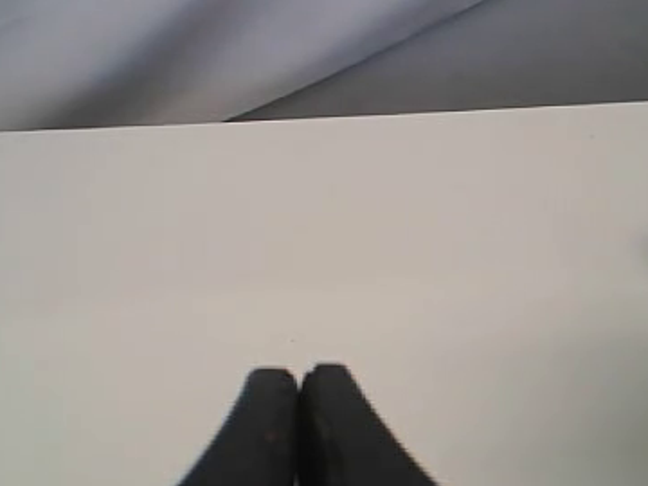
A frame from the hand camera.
shallower of the surface at (573, 436) and the surface at (99, 317) = The surface at (573, 436).
closer to camera (the surface at (409, 206) vs the surface at (33, 135)) = The surface at (409, 206).
range to the surface at (620, 216) = 54 centimeters.
point-to-point distance the surface at (409, 206)–the surface at (573, 436) = 21 centimeters.
